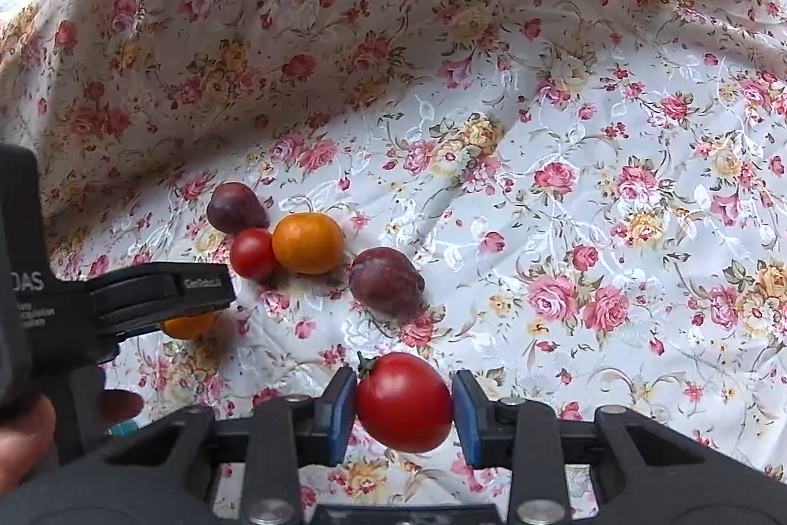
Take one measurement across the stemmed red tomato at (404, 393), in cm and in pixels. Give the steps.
Physical span ≈ 3.0 cm
Edges: (404, 352), (404, 452)
Span in pixels = 452 − 352 = 100 px
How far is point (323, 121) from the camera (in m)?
0.34
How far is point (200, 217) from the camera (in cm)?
33.2
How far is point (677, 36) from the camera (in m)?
0.29
